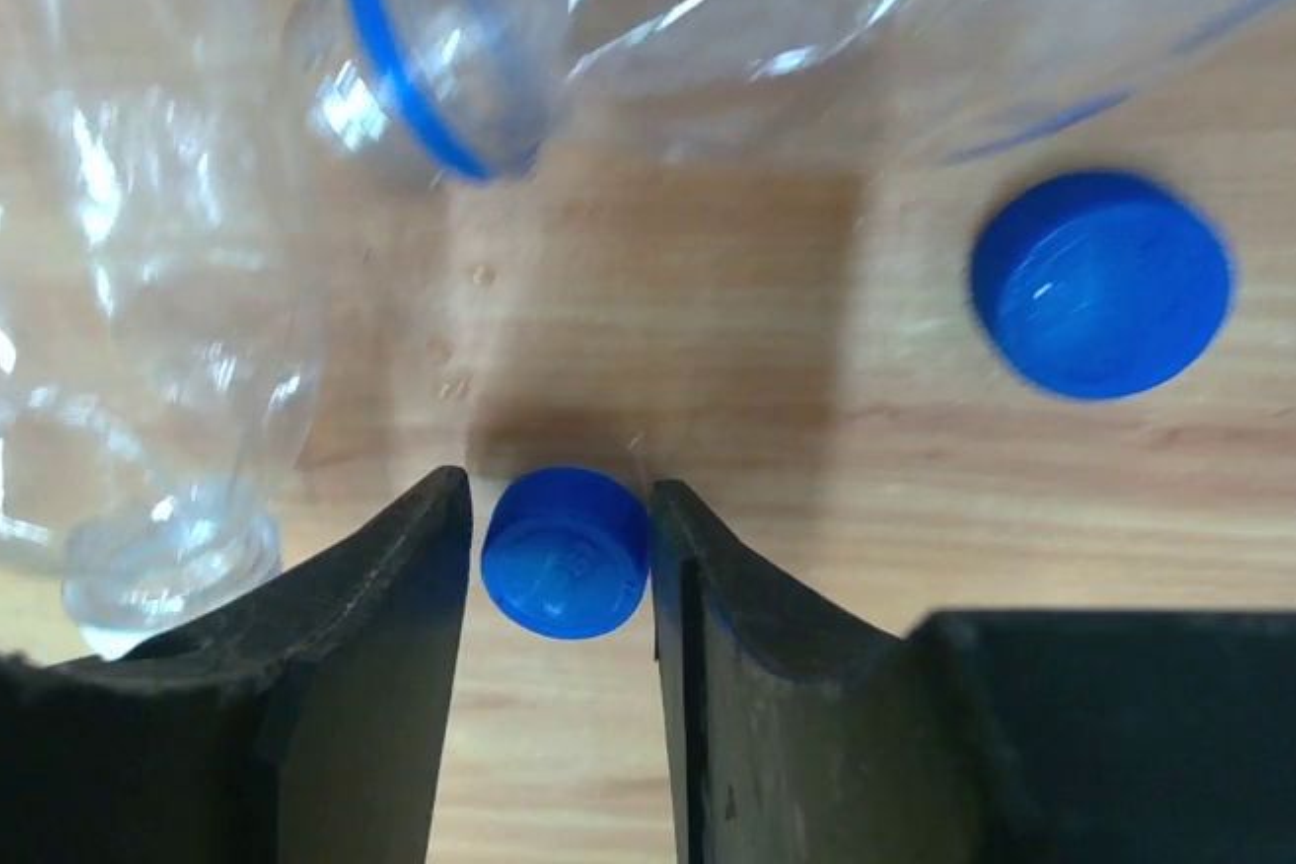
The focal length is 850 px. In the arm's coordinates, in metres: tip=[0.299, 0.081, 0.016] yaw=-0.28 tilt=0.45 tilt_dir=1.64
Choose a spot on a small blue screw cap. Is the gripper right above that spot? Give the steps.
Small blue screw cap: pixel (567, 551)
Spot straight below the gripper: (557, 488)
Error right in the picture ≈ 0.005 m
Error up in the picture ≈ -0.005 m
Picture right, in the arm's axes = (cos(yaw), sin(yaw)) = (cos(-0.28), sin(-0.28)) = (0.961, -0.276)
Picture up, in the arm's axes = (-sin(yaw), cos(yaw)) = (0.276, 0.961)
Move = error right × picture right + error up × picture up = 0.005 × (0.961, -0.276) + (-0.005) × (0.276, 0.961) = (0.003, -0.006) m
Target = tip + move = (0.299, 0.081) + (0.003, -0.006) = (0.302, 0.075) m
Distance to move = √(0.003² + (-0.006)²) = 0.007 m
Lined up (within 0.02 m)? 0.007 < 0.02, so yes
